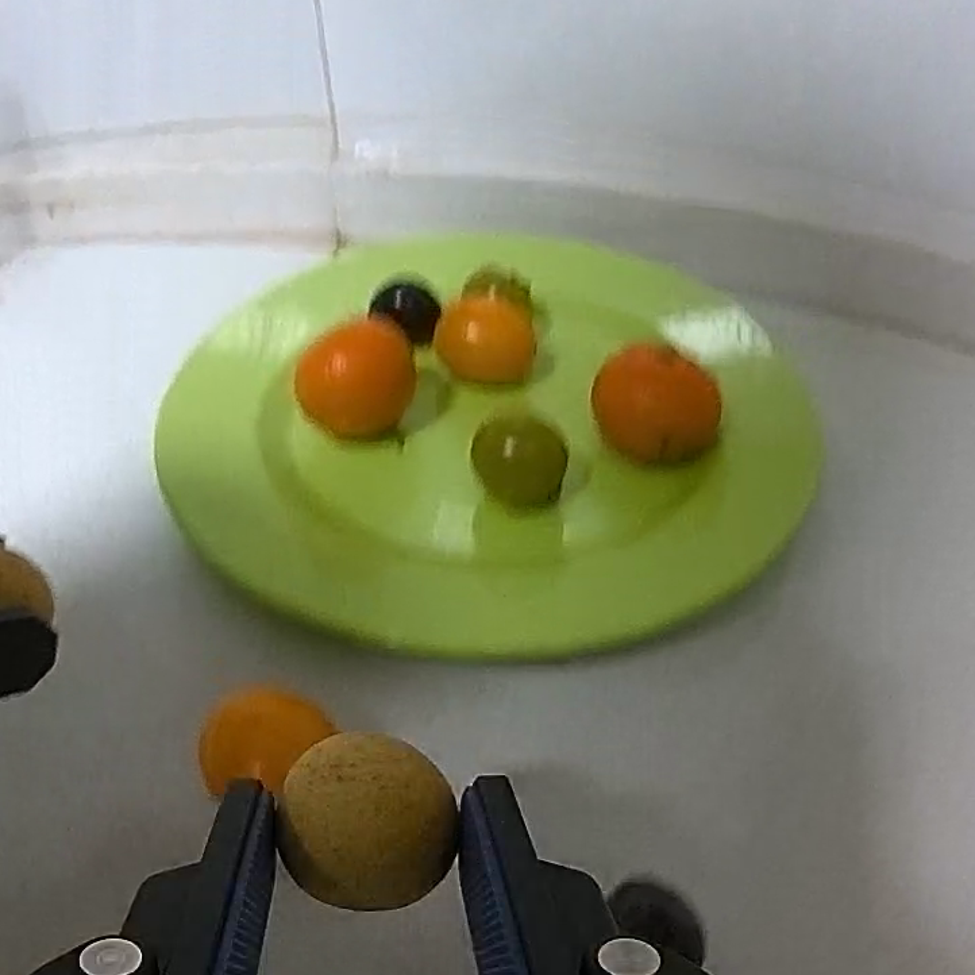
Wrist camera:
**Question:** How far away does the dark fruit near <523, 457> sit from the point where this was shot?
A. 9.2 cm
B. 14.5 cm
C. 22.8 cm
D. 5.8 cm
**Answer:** C

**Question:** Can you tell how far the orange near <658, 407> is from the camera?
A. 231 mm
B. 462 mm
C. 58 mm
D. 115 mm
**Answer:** A

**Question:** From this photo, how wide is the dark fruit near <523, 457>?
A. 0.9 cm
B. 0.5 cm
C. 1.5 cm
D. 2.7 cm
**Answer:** D

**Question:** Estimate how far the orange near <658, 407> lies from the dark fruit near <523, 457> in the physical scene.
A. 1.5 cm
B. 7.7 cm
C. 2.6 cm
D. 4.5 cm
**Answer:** D

